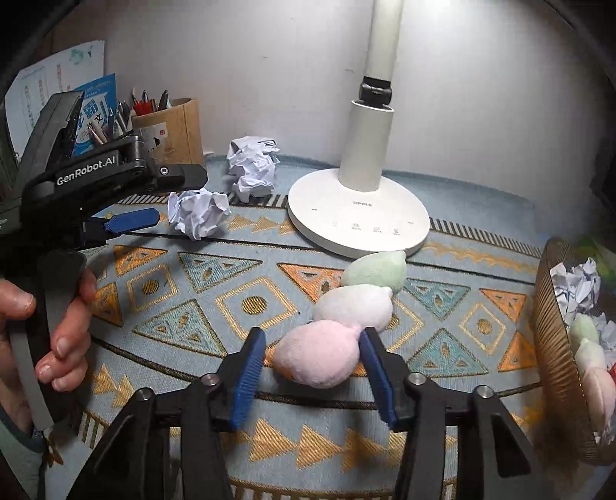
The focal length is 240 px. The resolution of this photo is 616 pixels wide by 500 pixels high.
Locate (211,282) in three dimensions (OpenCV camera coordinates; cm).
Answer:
(-8.1, 0.8, 18.3)

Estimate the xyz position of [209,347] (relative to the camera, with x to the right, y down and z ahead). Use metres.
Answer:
(-0.069, 0.051, 0.147)

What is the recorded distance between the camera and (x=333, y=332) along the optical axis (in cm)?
11.0

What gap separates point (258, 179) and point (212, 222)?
0.079m

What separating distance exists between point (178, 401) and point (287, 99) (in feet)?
1.068

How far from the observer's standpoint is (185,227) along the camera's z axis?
18.6cm

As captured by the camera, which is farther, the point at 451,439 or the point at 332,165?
the point at 332,165

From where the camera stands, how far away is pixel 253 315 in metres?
0.166

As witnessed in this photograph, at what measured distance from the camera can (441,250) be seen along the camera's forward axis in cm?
22.6

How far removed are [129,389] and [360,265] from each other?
0.597 ft

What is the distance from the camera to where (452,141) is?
25.1 centimetres

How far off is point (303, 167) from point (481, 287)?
0.271 meters

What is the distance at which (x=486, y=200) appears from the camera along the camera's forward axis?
0.288m

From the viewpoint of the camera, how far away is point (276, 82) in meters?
0.229

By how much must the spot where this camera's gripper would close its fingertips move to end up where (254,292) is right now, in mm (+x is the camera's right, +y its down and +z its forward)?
(-45, -21, 50)

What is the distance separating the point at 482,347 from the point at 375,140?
0.722ft

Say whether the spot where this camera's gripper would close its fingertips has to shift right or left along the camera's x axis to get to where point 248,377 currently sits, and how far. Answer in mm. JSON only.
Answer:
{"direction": "left", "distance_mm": 25}

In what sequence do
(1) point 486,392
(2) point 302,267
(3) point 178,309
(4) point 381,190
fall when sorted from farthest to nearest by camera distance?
(4) point 381,190 > (2) point 302,267 > (3) point 178,309 > (1) point 486,392

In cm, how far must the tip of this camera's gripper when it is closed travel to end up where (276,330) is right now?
3.9

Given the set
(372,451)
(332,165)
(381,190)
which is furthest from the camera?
(332,165)

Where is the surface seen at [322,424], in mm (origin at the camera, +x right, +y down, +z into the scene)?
(7, 90, 120)

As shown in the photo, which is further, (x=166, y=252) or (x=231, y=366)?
(x=166, y=252)

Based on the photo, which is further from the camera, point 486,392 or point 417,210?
point 417,210

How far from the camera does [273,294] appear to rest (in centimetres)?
17.9

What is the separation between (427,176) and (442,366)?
27.1 centimetres

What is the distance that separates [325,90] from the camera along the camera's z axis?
23.3 centimetres

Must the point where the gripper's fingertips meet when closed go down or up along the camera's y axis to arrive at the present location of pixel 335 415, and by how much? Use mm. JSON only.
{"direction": "down", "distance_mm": 49}
